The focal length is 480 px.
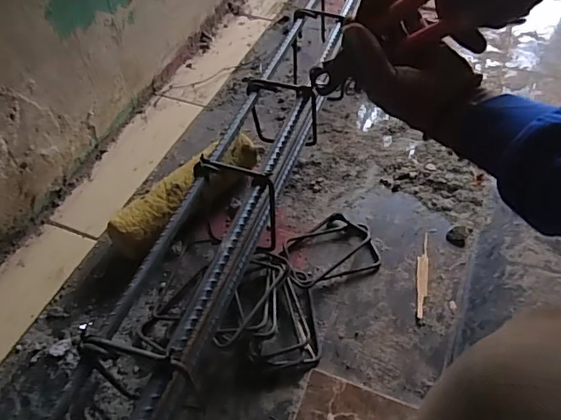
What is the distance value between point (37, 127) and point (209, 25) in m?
0.489

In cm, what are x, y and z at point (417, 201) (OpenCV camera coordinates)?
(19.4, -1.2, 68.0)

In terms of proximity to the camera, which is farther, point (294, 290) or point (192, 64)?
point (192, 64)

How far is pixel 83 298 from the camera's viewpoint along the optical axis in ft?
1.940

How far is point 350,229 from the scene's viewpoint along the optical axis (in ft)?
2.112

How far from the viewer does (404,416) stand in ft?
1.621

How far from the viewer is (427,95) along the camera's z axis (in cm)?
41.6

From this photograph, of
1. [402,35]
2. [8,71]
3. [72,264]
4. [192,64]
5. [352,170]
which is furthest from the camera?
[192,64]

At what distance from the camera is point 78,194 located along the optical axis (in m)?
0.698

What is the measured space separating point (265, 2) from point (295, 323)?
79.5cm

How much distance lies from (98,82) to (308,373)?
1.678 ft

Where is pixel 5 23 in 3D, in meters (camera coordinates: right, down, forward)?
(-0.308, -0.208, 0.534)

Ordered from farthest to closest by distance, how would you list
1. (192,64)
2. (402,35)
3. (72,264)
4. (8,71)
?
1. (192,64)
2. (72,264)
3. (8,71)
4. (402,35)

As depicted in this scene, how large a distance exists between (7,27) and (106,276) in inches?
12.33

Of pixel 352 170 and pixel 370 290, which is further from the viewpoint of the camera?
pixel 352 170

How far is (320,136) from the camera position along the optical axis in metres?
0.779

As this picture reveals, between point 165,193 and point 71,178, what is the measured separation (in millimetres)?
198

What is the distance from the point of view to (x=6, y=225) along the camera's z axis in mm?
617

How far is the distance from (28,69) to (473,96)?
19.95 inches

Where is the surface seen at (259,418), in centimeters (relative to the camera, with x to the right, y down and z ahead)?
(-2.2, 21.7, 49.6)

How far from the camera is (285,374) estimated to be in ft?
1.718

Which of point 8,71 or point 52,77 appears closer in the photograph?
point 8,71

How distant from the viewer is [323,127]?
794 millimetres
